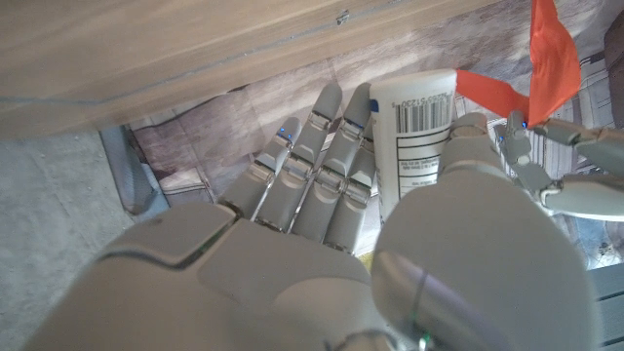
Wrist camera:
Q: Estimate how far from the lens the bottle at pixel (419,132) is.
A: It's roughly 98 millimetres from the lens.
Q: I need to know if the surface at (187,100) is closer than 1400 millimetres to the camera. Return a boolean.
A: true
Q: need distance the surface at (107,224) to the bottle at pixel (419,132)
A: Estimated: 750 millimetres.
Q: How far into the scene is the surface at (107,224), counting from the camera?
A: Looks like 556 millimetres.
Q: Give me the range from the camera to the surface at (136,121).
A: About 608 millimetres.
Q: What is the Euclidean distance between the surface at (185,97) and the surface at (136,121)?
A: Close to 222 millimetres.
Q: Estimate how far from the lens the surface at (515,32) is.
A: Looks like 580 millimetres.
